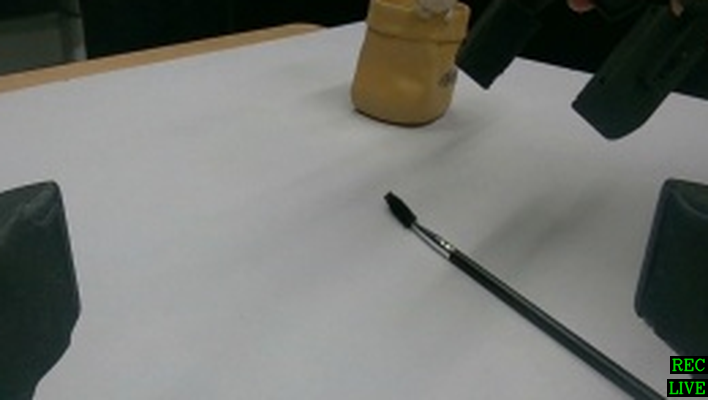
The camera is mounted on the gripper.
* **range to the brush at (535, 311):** 248 millimetres
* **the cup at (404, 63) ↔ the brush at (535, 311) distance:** 221 millimetres
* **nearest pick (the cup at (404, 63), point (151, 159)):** point (151, 159)
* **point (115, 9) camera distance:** 1733 millimetres
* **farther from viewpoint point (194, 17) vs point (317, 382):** point (194, 17)
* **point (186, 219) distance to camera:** 287 millimetres
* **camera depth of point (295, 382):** 199 millimetres
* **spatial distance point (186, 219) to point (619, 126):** 193 millimetres
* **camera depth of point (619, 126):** 207 millimetres
